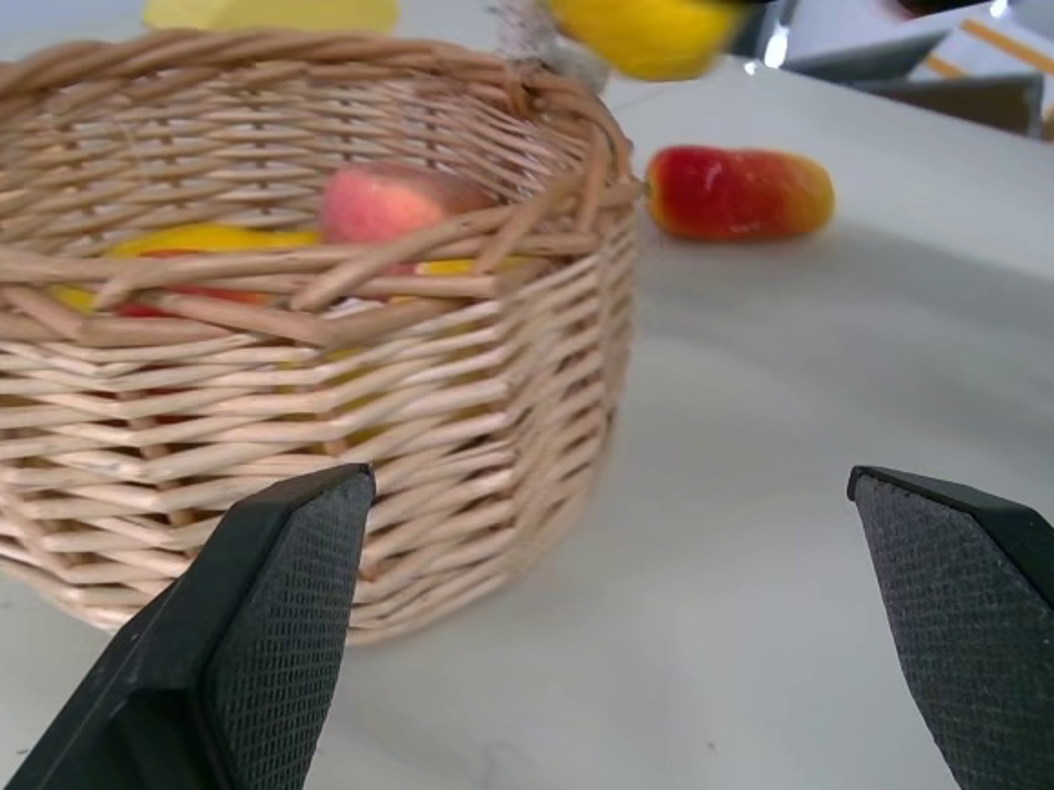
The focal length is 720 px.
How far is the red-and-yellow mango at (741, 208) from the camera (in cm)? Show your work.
Real span ≈ 4.7 cm
Edge pixels: (741, 149), (741, 242)
Apparent span = 242 - 149 = 93 px
Depth = focal length · real span / apparent span = 720 · 4.7 / 93 = 36.4 cm
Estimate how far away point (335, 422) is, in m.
0.14
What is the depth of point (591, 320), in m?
0.17
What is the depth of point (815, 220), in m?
0.39
